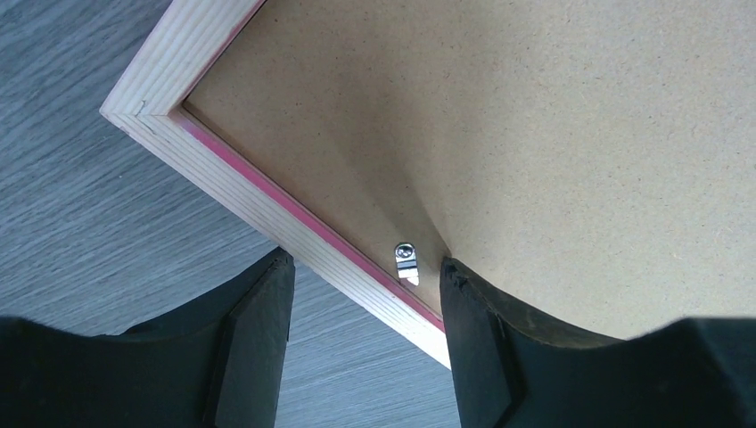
sideways move to the small metal clip @ (405,253) (centimeters) = right by 1.5
